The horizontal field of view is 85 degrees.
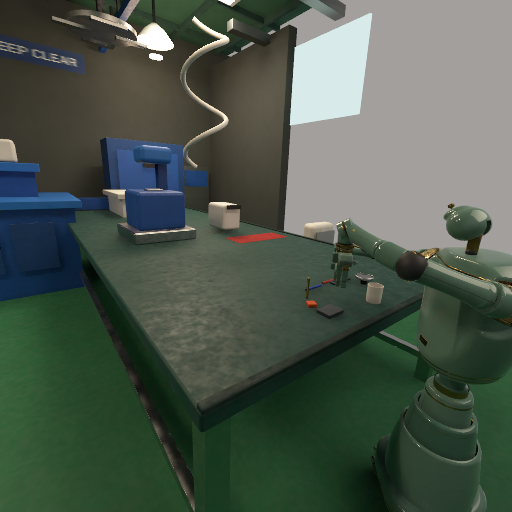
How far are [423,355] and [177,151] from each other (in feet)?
19.804

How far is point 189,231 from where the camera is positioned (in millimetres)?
3001

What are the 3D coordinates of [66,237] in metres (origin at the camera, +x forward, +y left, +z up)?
(3.727, 2.522, 0.246)

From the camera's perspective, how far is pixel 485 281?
2.726ft

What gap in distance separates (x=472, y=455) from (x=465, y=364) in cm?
48.3

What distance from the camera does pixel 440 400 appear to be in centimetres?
115.9

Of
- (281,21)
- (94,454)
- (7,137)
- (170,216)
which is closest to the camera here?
(94,454)

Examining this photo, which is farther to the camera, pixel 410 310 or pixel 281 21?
pixel 281 21

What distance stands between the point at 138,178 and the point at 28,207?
250.4cm

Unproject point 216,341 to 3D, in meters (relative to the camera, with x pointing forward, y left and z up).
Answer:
(1.199, 0.169, -0.366)

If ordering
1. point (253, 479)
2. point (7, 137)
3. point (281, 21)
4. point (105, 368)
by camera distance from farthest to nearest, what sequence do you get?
point (281, 21) → point (7, 137) → point (105, 368) → point (253, 479)

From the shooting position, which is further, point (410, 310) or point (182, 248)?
point (182, 248)

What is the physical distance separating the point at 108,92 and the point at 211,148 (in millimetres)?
2575

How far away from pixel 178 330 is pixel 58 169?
6107 mm

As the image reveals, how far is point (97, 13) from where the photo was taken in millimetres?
3586

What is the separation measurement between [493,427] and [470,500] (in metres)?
1.102

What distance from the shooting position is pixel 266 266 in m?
2.233

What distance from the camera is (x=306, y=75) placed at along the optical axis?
195.89 inches

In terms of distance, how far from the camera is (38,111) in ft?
17.379

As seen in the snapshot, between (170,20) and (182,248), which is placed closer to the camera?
(182,248)

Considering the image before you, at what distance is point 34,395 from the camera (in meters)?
2.054

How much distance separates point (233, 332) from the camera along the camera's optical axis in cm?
127.3

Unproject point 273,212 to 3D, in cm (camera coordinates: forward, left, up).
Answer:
(591.5, -37.0, 91.9)
